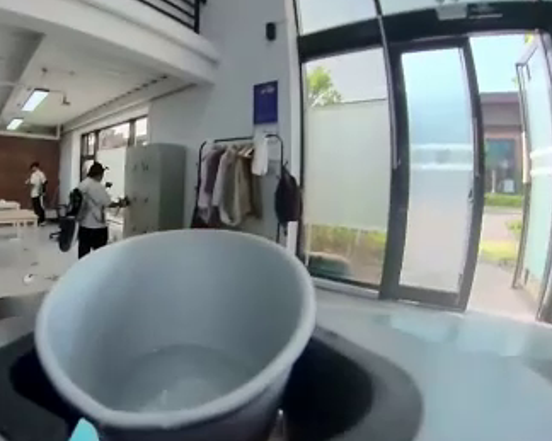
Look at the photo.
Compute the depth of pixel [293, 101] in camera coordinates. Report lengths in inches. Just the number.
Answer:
99
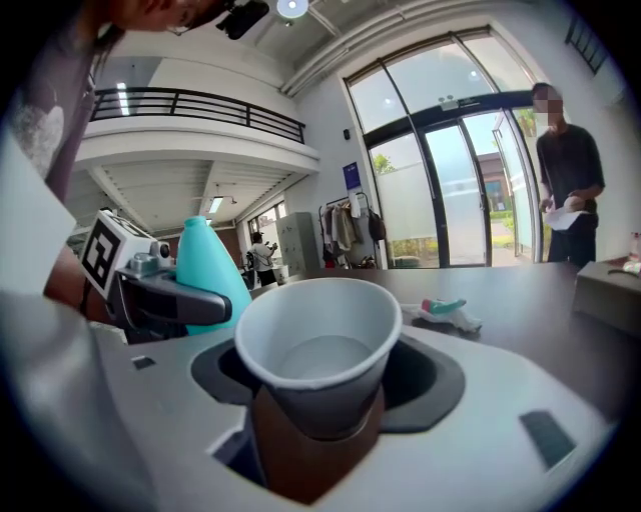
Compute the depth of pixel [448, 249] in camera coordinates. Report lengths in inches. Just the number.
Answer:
75
